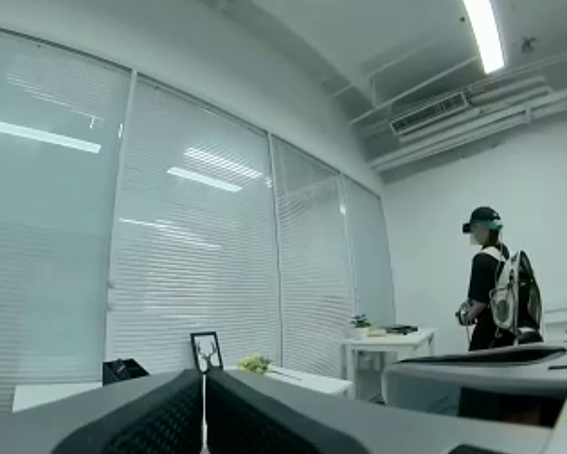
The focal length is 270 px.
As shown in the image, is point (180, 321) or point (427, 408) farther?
point (180, 321)

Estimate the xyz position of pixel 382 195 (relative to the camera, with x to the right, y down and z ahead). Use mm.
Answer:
(1317, -413, 3699)

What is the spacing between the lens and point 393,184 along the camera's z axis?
3.733 meters

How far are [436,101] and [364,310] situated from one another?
230.2 centimetres

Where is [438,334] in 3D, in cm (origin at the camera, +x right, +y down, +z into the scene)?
(182.1, 118.0, 299.4)

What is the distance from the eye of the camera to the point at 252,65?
2.179 meters

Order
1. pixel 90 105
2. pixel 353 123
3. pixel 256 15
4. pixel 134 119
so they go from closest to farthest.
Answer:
pixel 90 105 < pixel 134 119 < pixel 256 15 < pixel 353 123

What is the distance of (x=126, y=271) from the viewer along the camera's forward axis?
104.3 cm

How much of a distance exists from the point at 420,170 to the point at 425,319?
1815 millimetres

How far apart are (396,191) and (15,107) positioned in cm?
392.9

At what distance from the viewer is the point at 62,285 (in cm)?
81.5

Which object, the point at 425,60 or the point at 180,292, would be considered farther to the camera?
the point at 425,60

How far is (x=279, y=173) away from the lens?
6.794 feet

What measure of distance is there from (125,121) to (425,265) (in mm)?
3409

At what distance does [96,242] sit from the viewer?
3.160ft

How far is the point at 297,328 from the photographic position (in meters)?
1.844

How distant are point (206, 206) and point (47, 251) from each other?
0.854 meters

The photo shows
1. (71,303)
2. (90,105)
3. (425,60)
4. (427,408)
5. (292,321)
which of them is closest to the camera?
(427,408)

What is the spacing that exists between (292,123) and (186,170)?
131.0 centimetres

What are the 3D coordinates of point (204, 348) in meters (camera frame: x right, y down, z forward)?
(-0.358, 0.593, 1.204)

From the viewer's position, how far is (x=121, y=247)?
3.436 ft

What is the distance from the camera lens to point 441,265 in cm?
315.9

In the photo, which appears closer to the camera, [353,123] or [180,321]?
[180,321]
